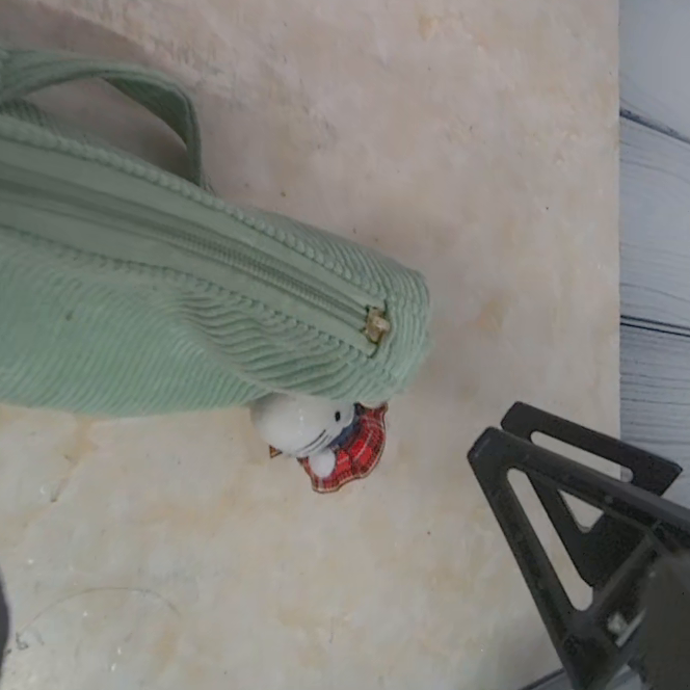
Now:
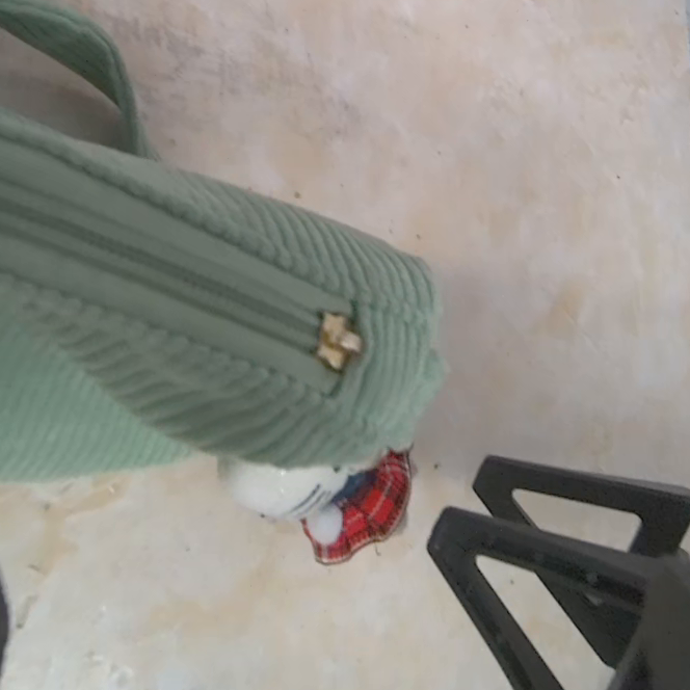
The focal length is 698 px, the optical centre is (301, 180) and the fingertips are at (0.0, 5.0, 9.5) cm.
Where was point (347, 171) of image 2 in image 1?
[323, 179]
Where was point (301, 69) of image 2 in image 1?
[294, 92]
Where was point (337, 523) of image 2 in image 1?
[331, 462]
